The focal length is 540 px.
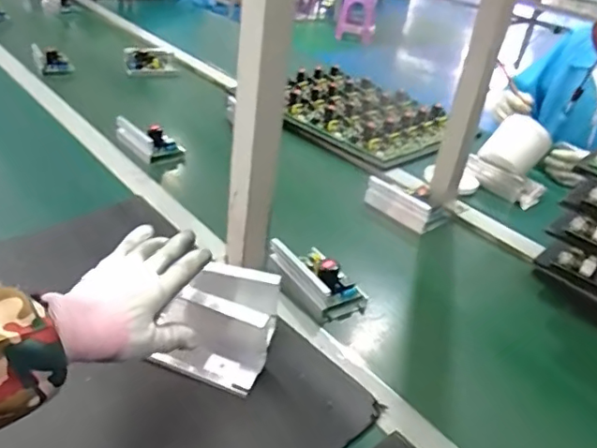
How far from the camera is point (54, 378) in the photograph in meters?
0.378

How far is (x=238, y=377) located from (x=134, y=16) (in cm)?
199.4

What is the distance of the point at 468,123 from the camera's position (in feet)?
2.978

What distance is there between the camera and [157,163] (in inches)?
39.06

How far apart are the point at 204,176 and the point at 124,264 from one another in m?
1.739

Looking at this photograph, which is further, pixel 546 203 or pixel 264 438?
pixel 546 203

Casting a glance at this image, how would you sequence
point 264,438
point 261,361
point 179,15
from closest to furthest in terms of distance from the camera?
point 264,438 → point 261,361 → point 179,15

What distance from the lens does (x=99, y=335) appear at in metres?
0.405

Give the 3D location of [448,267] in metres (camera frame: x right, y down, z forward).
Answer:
(0.229, 0.067, 0.831)

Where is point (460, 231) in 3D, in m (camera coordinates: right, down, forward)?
(0.273, 0.013, 0.916)

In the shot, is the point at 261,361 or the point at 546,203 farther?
the point at 546,203

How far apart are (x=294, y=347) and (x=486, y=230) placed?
480 mm

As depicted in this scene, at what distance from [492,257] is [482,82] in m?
0.281

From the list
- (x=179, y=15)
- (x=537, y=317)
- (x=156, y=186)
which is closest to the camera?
(x=537, y=317)

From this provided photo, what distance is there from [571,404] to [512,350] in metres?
0.091

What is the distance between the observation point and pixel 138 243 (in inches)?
19.76

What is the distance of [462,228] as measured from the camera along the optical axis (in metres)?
0.926

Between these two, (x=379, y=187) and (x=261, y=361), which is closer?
(x=261, y=361)

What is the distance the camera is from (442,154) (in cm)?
93.2

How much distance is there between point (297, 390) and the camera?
57.0 centimetres

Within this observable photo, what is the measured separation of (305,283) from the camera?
0.744 meters

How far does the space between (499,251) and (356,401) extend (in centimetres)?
43.8

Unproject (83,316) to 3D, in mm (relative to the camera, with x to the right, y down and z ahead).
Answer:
(-157, 68, 398)
